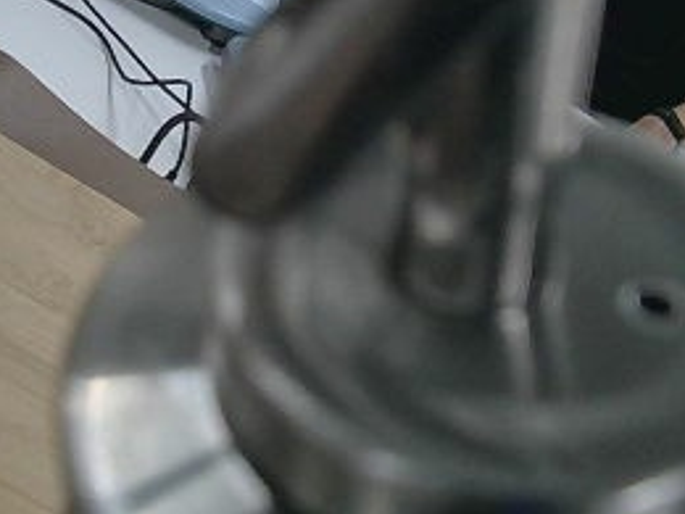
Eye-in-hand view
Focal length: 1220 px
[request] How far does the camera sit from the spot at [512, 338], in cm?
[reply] approximately 12.4 centimeters
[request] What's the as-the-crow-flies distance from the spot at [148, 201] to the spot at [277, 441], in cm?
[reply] approximately 50.0 centimeters
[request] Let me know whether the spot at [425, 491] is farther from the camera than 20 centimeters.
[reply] no
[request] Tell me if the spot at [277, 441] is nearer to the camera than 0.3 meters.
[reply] yes
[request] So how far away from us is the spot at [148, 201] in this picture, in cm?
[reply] approximately 61.0 centimeters
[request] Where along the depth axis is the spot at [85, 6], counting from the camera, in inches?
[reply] approximately 35.1 inches
